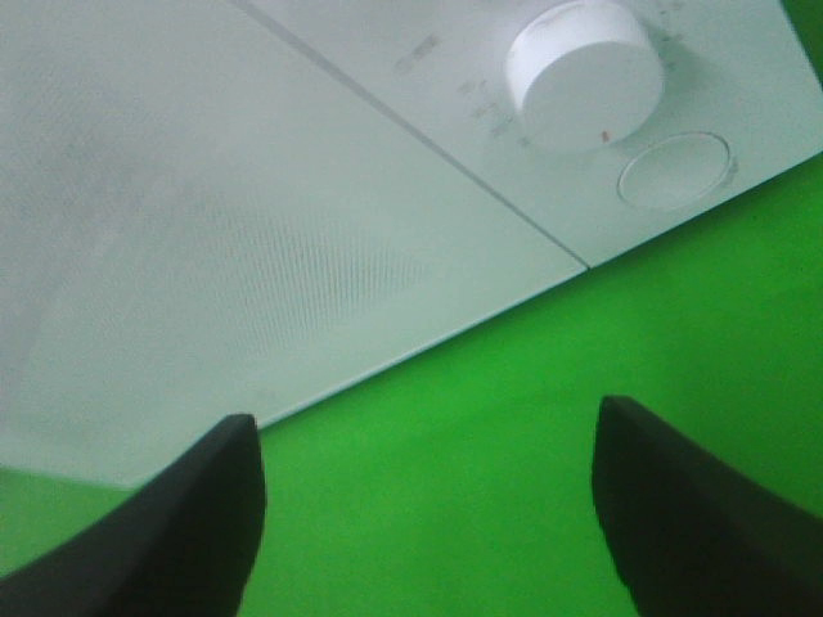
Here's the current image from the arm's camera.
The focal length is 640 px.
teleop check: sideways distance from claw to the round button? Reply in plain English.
The left/right gap between the gripper fingers and the round button measures 8.3 cm right.
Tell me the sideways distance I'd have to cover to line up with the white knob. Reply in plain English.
The TCP must translate sideways to align with the white knob, by 4.1 cm right.
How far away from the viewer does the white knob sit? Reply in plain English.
The range from the camera to the white knob is 15.0 cm.
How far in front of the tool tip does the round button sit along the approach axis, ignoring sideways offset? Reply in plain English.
The round button lies ahead of the gripper tips, along the gripper axis, by 9.5 cm.
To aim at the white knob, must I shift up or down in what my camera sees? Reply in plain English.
For pointing at the white knob, the required shift in the wrist image is up.
